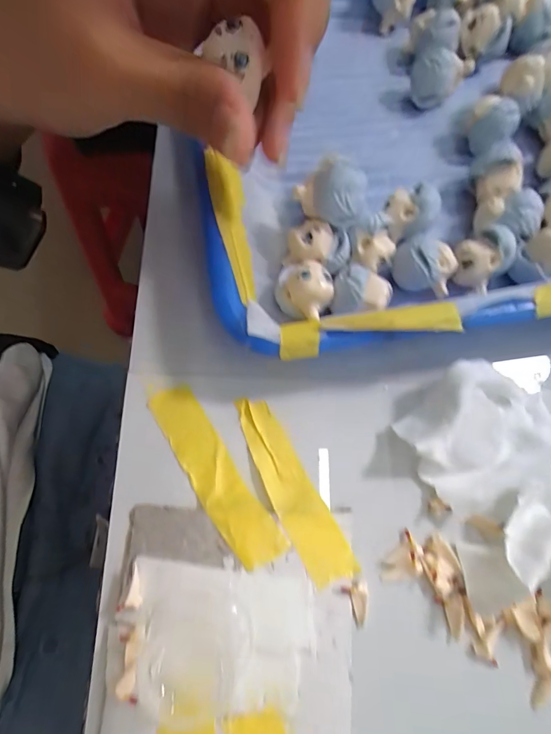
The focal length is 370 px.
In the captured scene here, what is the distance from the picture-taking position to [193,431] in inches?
6.33

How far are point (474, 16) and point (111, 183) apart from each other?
0.515 m

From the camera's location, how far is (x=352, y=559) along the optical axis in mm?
142

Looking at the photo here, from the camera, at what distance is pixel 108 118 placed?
148mm

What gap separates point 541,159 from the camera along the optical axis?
219mm

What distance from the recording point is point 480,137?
0.218m

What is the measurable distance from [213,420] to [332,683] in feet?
0.369

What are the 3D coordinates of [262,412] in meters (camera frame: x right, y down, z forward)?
(-0.006, 0.023, 0.166)

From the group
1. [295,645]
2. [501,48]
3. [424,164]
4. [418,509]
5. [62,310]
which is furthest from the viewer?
[62,310]

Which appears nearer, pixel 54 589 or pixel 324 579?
pixel 324 579

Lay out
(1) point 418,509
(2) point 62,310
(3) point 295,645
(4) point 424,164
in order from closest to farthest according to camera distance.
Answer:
(3) point 295,645 < (1) point 418,509 < (4) point 424,164 < (2) point 62,310

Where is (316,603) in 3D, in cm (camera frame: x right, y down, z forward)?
(1.6, 9.3, 13.5)

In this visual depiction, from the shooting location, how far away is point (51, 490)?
280 mm

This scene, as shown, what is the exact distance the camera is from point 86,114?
0.492ft

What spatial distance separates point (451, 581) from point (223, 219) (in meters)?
0.179

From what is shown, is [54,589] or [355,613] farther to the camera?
[54,589]

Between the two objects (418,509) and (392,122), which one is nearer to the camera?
(418,509)

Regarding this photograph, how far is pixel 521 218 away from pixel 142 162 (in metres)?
0.509

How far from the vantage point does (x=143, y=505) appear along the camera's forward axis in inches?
5.75

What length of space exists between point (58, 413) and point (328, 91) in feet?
1.011

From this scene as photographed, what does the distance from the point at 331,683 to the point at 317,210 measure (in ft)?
0.623

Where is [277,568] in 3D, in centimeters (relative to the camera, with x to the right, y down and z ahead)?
(0.1, 8.1, 13.7)

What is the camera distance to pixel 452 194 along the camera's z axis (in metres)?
0.217
